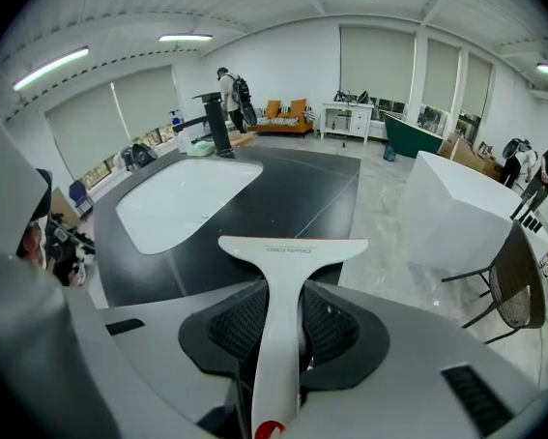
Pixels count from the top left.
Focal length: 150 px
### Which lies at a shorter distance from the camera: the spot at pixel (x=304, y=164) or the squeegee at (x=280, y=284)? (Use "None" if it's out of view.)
squeegee at (x=280, y=284)

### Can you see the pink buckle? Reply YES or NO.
NO

